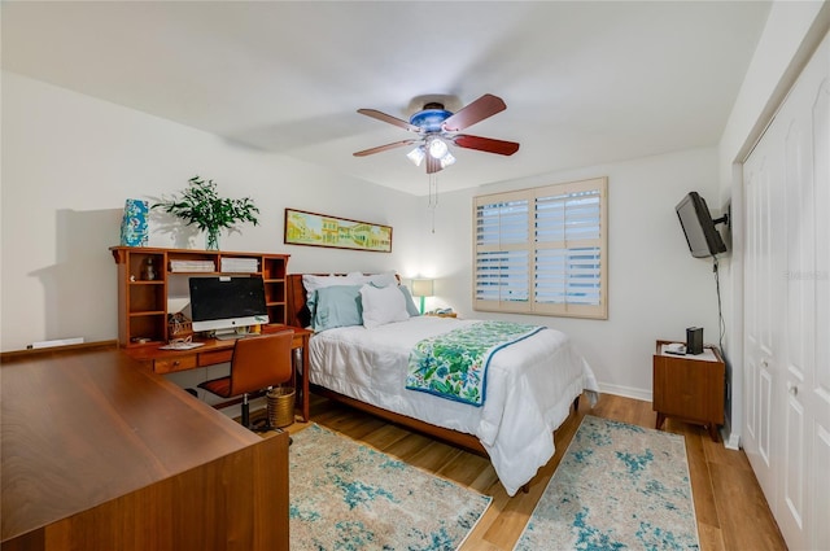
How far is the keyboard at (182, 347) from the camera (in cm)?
237.3
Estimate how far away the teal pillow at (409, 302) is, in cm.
405.1
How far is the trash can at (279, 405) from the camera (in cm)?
285.0
